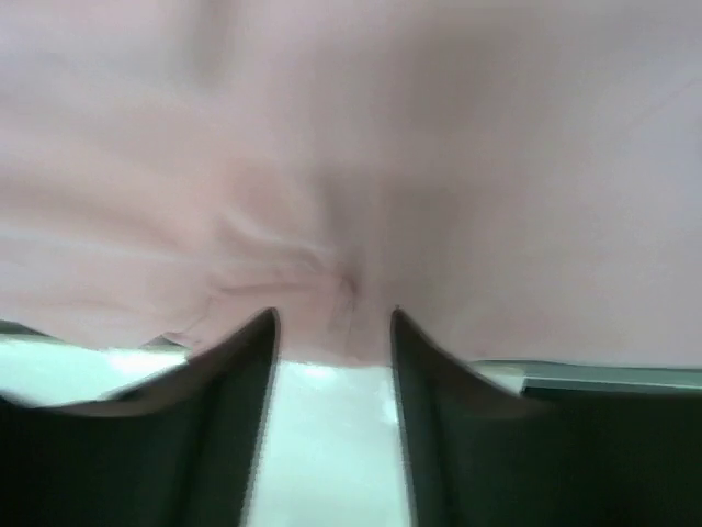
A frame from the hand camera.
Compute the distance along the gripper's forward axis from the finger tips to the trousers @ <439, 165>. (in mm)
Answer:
68 mm
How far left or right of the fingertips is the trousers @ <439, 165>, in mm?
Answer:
43 mm to the right
